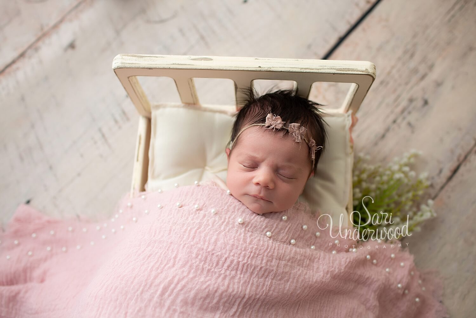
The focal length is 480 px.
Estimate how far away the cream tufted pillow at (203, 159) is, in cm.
58.3
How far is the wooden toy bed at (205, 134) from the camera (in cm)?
58.4
